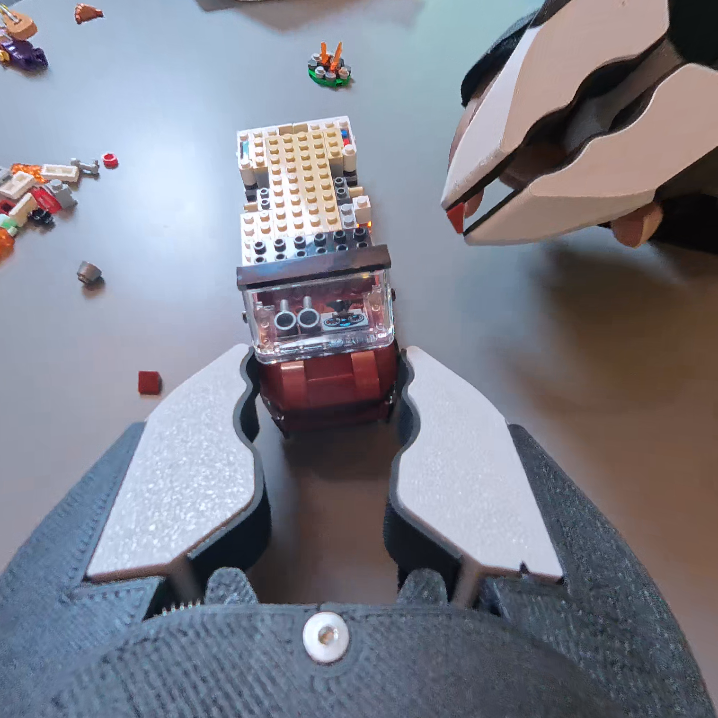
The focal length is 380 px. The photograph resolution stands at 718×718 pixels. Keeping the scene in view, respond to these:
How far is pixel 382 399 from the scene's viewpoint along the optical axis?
0.445 ft

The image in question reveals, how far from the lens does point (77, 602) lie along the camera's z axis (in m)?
0.052

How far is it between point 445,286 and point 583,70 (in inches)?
4.19

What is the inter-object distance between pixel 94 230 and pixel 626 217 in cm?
23.6

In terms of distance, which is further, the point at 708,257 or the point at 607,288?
the point at 708,257

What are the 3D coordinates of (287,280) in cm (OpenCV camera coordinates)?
(-2.3, -2.4, 11.9)

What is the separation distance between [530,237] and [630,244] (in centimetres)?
4.9

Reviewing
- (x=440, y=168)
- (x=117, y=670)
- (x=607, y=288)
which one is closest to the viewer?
(x=117, y=670)

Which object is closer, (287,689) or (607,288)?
(287,689)

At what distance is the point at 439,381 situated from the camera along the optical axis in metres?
0.109

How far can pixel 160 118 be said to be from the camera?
0.238 meters

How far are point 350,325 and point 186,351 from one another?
8.5cm

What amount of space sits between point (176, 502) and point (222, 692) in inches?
1.34

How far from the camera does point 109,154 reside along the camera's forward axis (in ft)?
0.688

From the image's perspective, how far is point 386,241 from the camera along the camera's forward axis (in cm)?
22.7

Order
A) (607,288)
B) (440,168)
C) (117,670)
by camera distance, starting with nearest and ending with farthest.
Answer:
(117,670) < (607,288) < (440,168)

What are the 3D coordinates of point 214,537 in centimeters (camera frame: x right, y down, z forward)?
(-2.5, 3.1, 6.3)

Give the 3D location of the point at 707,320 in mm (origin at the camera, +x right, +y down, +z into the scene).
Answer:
(209, -23, 251)

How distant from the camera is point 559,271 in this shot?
0.245 metres

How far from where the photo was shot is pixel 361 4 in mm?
367

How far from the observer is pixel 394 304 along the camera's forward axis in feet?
0.677

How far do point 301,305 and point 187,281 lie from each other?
0.089 metres
